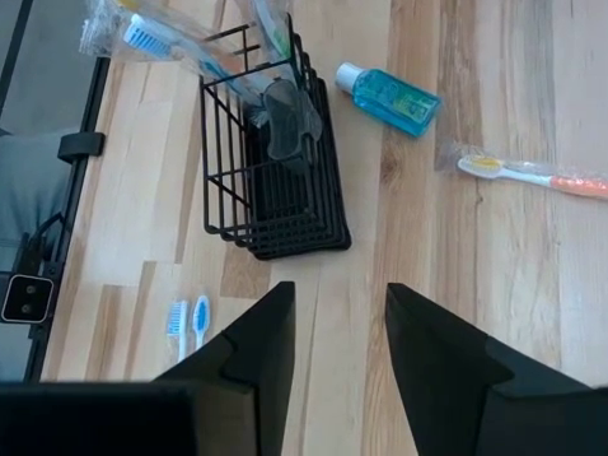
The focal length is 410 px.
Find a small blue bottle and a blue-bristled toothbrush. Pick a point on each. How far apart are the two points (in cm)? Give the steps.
Small blue bottle: at (393, 99), depth: about 33.6 cm
Blue-bristled toothbrush: at (201, 324), depth: about 35.2 cm
Gap across the image: about 24.7 cm
Depth gap = 35.2 - 33.6 = 1.6 cm
Straight-line distance = sqrt(gap across the image^2 + depth gap^2) = sqrt(24.7^2 + 1.6^2) = 24.8 cm
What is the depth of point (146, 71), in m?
0.454
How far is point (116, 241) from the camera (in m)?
0.413
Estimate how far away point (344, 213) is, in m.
0.335
